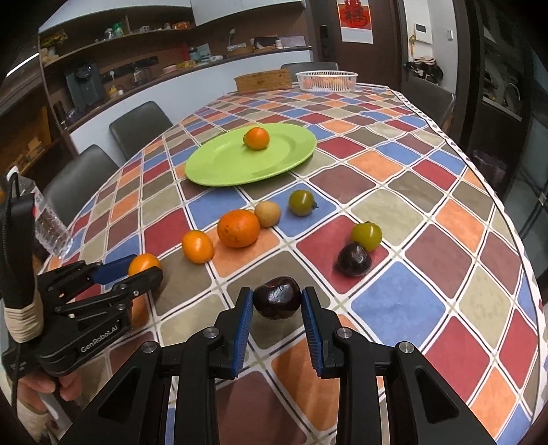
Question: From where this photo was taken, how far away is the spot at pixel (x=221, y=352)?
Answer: 0.066 meters.

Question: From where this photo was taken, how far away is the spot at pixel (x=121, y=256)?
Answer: 0.229 meters.

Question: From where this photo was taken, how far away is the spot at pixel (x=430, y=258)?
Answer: 0.165 meters.

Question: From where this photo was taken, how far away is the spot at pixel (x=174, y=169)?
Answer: 0.367 meters.

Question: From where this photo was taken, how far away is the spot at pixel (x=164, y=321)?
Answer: 0.163 meters.

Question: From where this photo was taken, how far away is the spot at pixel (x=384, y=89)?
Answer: 0.704 meters.

